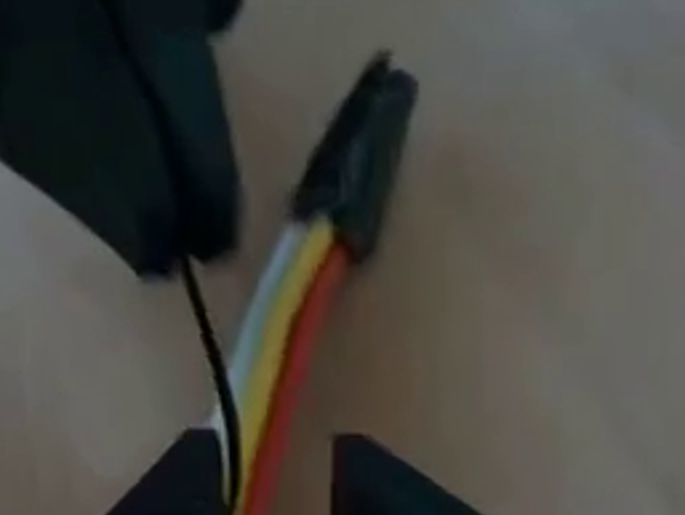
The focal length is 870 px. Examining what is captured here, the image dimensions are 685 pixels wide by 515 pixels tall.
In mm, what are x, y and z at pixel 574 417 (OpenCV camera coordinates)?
(38, 27, 152)

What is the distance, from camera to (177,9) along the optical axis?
0.10 metres

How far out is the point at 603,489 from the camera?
143 mm

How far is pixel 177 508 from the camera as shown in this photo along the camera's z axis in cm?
7.9

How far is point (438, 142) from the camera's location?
20.0cm

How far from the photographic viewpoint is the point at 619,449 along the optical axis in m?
0.15

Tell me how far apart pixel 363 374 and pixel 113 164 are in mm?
82

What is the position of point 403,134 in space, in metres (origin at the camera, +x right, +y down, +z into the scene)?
(0.012, -0.026, 0.193)

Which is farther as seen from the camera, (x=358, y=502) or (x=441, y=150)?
(x=441, y=150)

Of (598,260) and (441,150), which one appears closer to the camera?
(598,260)

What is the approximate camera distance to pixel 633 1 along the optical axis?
218 mm

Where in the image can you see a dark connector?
(355, 158)

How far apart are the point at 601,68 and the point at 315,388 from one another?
0.320ft

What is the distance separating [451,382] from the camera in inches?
6.30

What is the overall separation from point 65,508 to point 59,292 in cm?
5.7

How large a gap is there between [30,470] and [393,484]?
104mm

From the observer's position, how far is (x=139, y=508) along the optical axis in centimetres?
7.9

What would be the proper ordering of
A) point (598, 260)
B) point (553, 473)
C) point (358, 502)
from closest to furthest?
point (358, 502) → point (553, 473) → point (598, 260)
